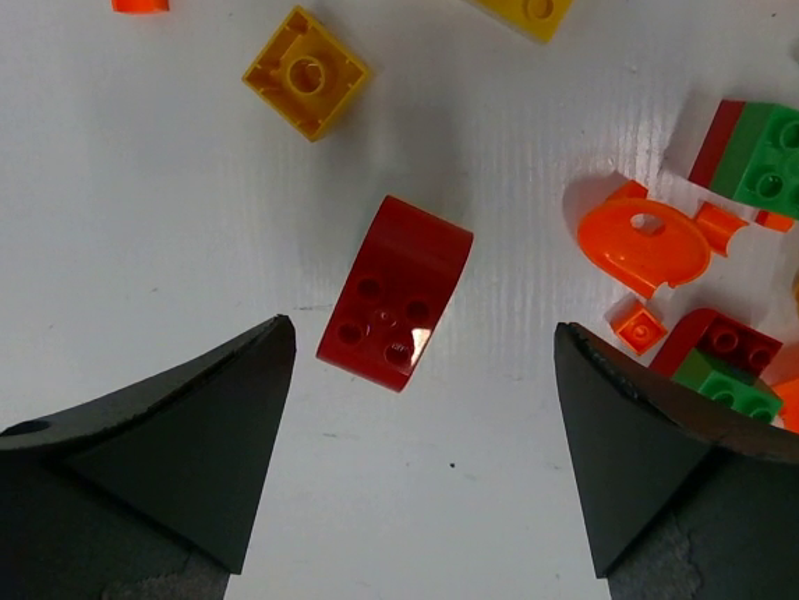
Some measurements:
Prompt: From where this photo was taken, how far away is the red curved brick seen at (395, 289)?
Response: About 16.8 cm.

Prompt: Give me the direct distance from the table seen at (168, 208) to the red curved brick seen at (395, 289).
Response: About 11.7 cm.

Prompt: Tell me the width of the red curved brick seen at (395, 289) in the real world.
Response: About 3.1 cm.

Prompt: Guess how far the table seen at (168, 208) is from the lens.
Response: About 22.3 cm.

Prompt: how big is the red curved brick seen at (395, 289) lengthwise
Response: About 5.7 cm.

